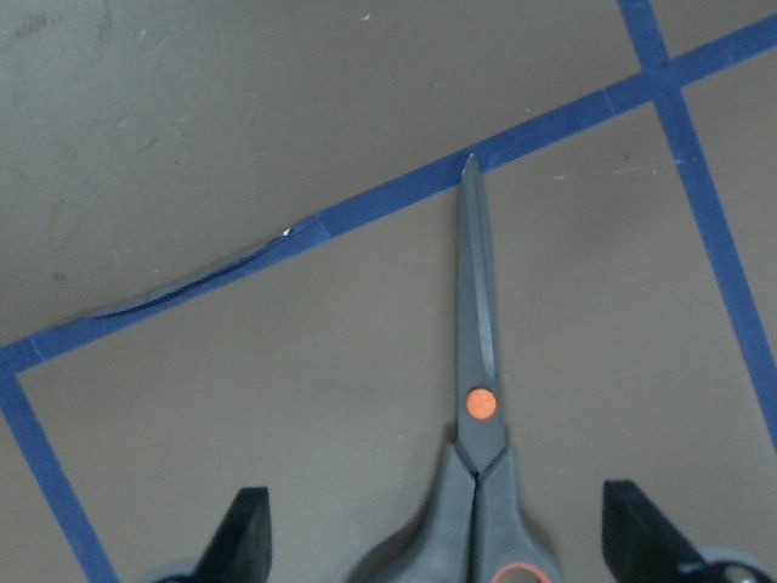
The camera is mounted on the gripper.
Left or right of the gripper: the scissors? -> right
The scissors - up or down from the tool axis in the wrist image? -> up
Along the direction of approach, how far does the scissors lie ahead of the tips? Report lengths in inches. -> 1.1 in
